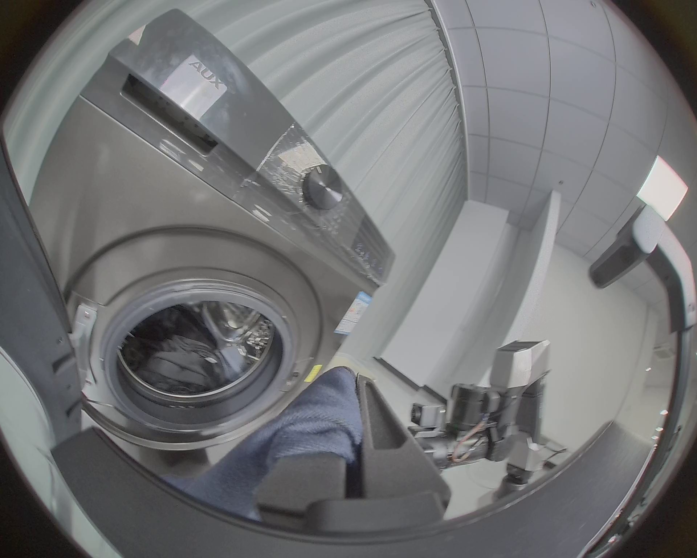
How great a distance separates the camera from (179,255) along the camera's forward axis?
0.539ft

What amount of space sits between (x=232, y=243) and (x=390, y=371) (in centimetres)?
272.0

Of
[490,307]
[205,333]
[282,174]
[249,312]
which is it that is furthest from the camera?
[490,307]

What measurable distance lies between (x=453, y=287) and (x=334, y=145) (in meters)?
2.412

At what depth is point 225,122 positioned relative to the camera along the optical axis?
127mm

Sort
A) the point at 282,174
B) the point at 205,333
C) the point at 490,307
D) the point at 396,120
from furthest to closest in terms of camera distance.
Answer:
the point at 490,307 → the point at 396,120 → the point at 205,333 → the point at 282,174

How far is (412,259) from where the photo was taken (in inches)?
77.90

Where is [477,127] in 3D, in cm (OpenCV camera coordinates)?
(148.6, -174.8, 153.3)

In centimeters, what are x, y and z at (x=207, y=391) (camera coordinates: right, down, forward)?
(-33.0, 26.2, 33.6)

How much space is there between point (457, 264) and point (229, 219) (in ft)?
9.603

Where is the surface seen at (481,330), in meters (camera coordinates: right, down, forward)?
(1.831, 0.709, 2.235)

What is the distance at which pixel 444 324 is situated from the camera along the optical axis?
2.381 meters

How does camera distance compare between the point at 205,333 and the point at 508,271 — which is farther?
the point at 508,271

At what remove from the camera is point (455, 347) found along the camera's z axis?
7.552 feet

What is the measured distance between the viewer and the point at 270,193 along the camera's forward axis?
0.649 feet

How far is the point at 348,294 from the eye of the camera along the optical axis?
39.2 centimetres

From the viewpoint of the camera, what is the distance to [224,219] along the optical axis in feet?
0.584

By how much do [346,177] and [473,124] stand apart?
199.2cm

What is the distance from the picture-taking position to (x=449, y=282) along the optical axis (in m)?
2.515

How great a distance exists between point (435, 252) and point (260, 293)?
2.669 meters

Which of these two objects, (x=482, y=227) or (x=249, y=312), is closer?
(x=249, y=312)

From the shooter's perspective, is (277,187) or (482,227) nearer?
(277,187)

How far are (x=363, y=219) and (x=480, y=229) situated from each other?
3.081 metres
